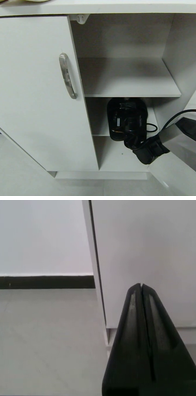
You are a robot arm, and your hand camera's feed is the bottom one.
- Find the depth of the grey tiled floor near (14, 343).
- 59.2 cm
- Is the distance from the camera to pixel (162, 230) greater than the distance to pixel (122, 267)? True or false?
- false
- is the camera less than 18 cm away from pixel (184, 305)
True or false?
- false
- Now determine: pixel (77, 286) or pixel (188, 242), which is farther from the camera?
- pixel (77, 286)
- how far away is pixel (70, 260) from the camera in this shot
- 59.1 cm
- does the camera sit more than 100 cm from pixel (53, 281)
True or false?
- false
